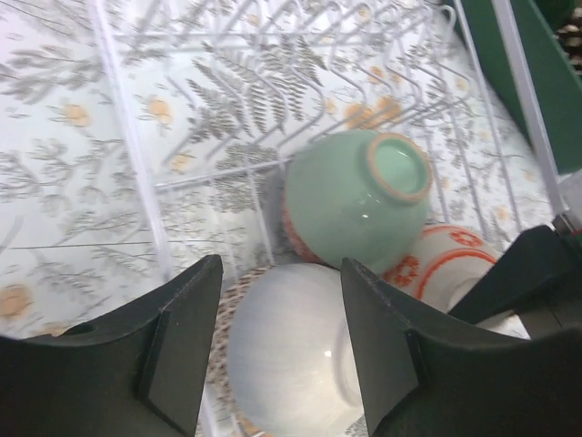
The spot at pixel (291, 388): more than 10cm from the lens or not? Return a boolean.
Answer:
true
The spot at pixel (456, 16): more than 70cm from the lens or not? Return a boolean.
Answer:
false
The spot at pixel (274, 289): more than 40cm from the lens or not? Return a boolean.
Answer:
false
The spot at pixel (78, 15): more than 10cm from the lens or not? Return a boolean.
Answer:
true
